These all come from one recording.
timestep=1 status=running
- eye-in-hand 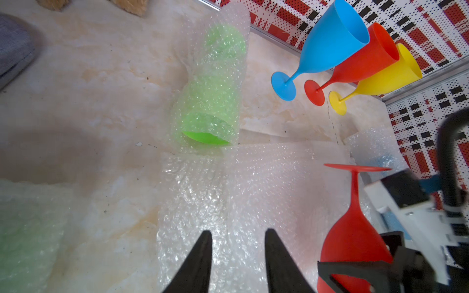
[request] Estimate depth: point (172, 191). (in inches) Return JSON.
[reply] {"estimate_in": 8.9}
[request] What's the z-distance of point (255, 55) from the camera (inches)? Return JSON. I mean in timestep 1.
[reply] {"estimate_in": 15.4}
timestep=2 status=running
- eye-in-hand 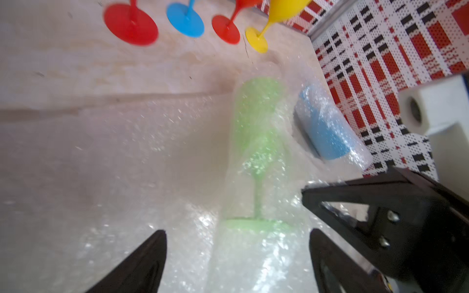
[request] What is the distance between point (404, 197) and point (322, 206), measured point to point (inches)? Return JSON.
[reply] {"estimate_in": 2.2}
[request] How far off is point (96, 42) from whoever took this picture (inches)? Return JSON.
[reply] {"estimate_in": 9.2}
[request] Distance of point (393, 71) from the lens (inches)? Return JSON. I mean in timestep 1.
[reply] {"estimate_in": 13.6}
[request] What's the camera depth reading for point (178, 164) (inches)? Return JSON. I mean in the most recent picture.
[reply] {"estimate_in": 9.5}
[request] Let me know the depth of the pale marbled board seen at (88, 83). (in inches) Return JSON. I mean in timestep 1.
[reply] {"estimate_in": 8.7}
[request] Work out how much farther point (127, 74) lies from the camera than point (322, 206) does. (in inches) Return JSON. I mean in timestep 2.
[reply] {"estimate_in": 3.5}
